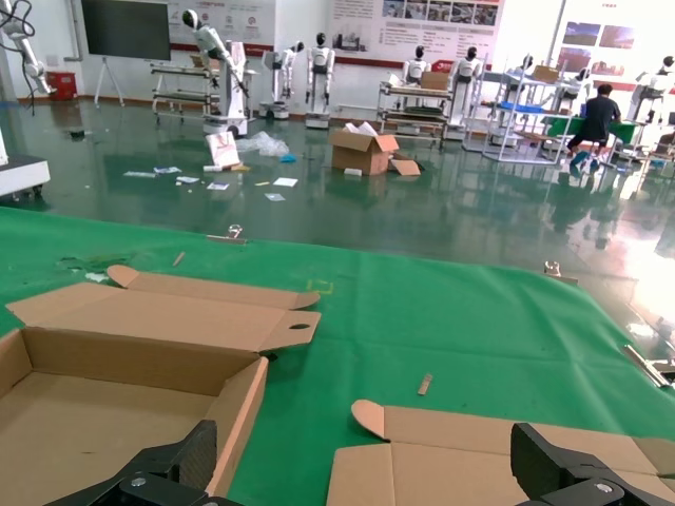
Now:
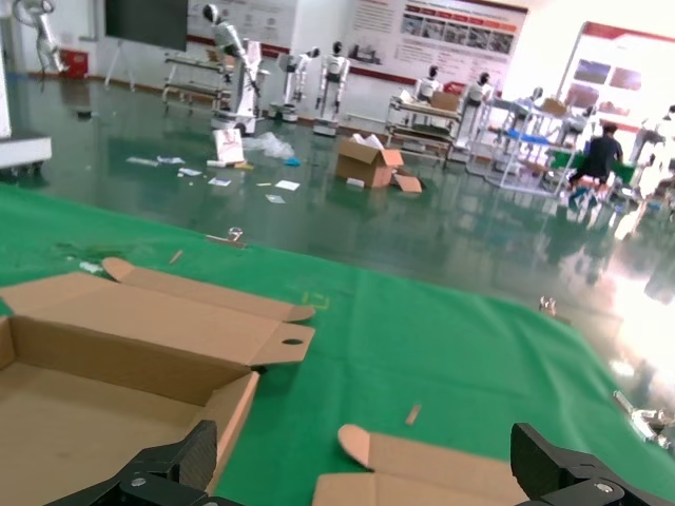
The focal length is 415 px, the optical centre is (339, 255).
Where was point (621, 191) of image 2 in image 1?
[623, 151]
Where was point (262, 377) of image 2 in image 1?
[272, 363]
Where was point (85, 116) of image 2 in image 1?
[79, 136]
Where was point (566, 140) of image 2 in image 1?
[562, 106]
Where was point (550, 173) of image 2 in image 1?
[548, 141]
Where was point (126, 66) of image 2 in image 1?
[113, 82]
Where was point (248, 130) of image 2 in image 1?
[241, 131]
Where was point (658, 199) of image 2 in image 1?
[661, 156]
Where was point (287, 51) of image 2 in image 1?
[271, 48]
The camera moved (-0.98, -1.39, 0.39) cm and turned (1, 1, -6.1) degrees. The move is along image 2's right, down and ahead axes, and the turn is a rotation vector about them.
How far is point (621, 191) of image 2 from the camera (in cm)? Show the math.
In image 1: (623, 151)
Lens distortion: small
Corrected for the turn = (623, 151) rotated by (-1, -1, 6.1) degrees = (620, 190)
Shift in x = 620 - 621 = -1 px, too small to triangulate
Estimated depth ≈ 511.3 cm
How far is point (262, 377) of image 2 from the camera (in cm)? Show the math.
In image 1: (272, 363)
Lens distortion: small
Corrected for the turn = (272, 363) rotated by (-1, -1, 6.1) degrees = (253, 363)
Shift in y = 363 - 377 = -14 px
Pixels from centre = 363 - 255 = 108 px
Depth = (focal length · move down - pixels from centre · move ahead) / shift = (415 · (-1.39) - 108 · 0.39) / (-14) = (-576.85 - 42.12) / (-14) = -618.97 / (-14) = 44.2 cm
